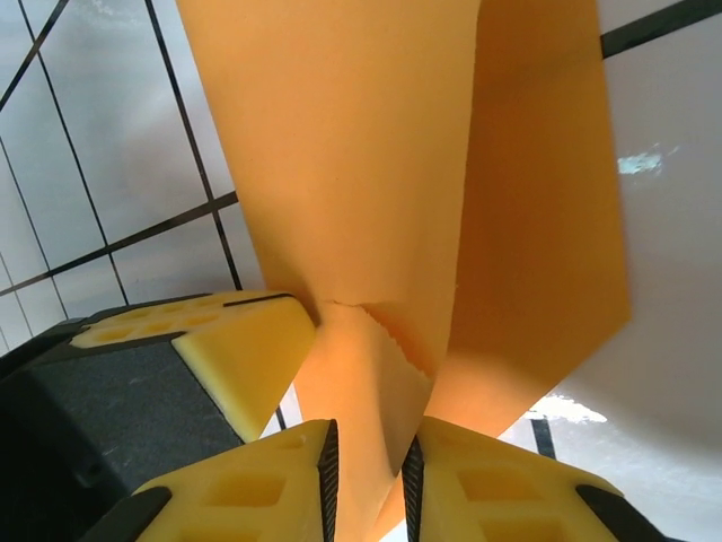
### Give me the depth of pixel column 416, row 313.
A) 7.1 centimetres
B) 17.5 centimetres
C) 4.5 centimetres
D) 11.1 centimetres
D

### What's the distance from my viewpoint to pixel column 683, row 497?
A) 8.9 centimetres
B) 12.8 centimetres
A

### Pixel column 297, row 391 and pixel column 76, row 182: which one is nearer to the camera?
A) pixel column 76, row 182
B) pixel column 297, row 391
B

